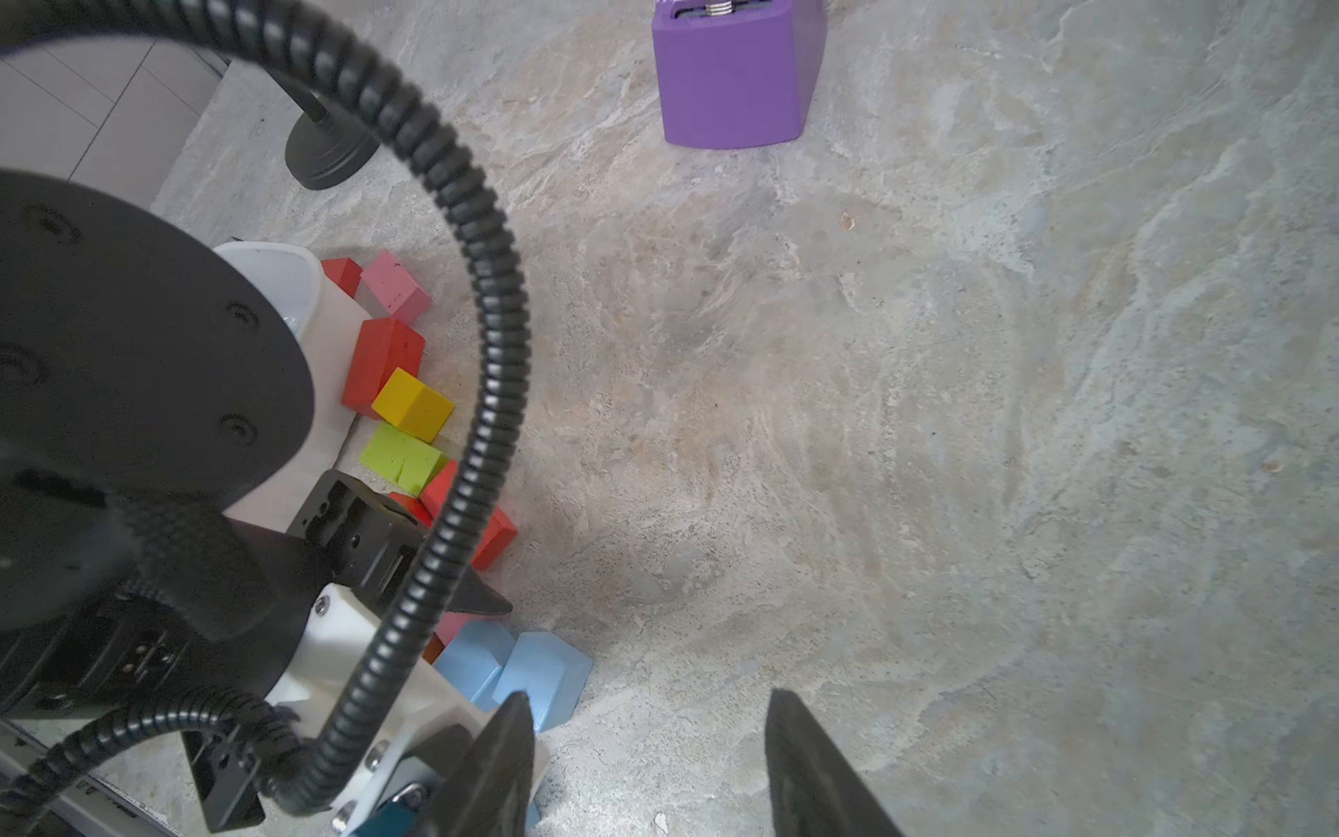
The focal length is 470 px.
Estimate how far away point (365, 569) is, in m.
0.167
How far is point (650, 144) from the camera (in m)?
0.341
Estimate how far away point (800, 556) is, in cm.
22.7
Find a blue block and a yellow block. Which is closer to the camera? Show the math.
Blue block: pixel (546, 669), depth ≈ 22.0 cm
Yellow block: pixel (411, 405), depth ≈ 29.6 cm
Compare the depths: 22.0 < 29.6
Closer: blue block
